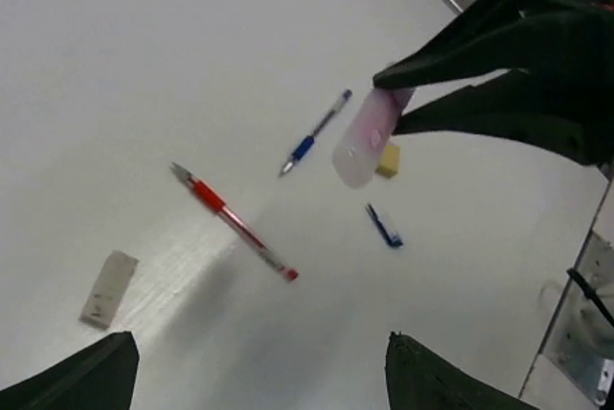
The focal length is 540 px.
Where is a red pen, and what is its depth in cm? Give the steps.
Position in the image: (202, 191)
Edge pixels: (172, 163), (295, 279)
Apparent span = sqrt((295 - 172)^2 + (279 - 163)^2) = 169 px
True span ≈ 13.8 cm
Depth = focal length * true span / apparent span = 540 * 13.8 / 169 = 44.1 cm
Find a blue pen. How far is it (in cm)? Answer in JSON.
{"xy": [307, 143], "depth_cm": 50.4}
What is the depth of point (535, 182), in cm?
64.7
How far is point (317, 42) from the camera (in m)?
0.561
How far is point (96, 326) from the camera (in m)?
0.380
